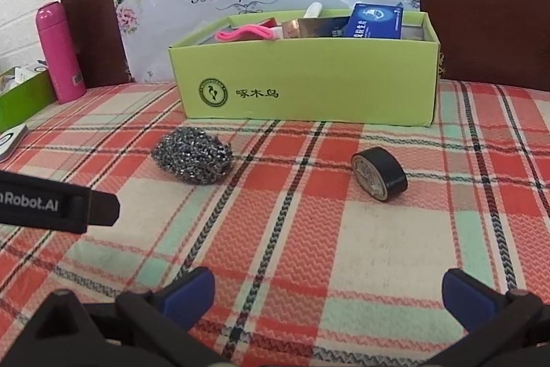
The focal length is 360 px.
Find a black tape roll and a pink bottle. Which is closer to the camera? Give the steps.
Black tape roll: pixel (379, 174), depth ~ 25.2 cm
Pink bottle: pixel (53, 29), depth ~ 45.6 cm
Compare the depths: 25.2 < 45.6
Answer: black tape roll
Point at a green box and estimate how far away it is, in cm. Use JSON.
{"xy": [332, 79], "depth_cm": 33.4}
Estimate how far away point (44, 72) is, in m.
0.502
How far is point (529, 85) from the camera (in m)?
0.446
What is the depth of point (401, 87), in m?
0.325
